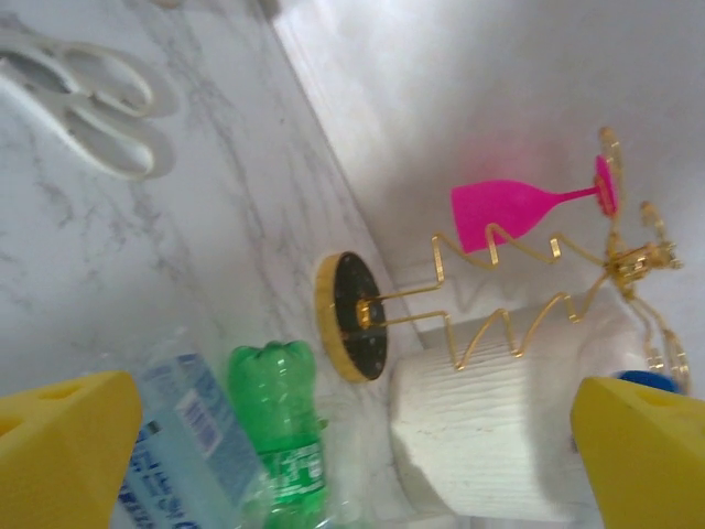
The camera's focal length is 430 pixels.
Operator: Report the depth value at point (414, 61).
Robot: 51.2 centimetres
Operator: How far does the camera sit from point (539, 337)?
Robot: 52.1 centimetres
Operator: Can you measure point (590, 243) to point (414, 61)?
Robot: 34.9 centimetres
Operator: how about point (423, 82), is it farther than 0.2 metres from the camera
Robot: yes
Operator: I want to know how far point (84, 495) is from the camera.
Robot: 7.8 centimetres
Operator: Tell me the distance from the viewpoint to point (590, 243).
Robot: 60.3 centimetres
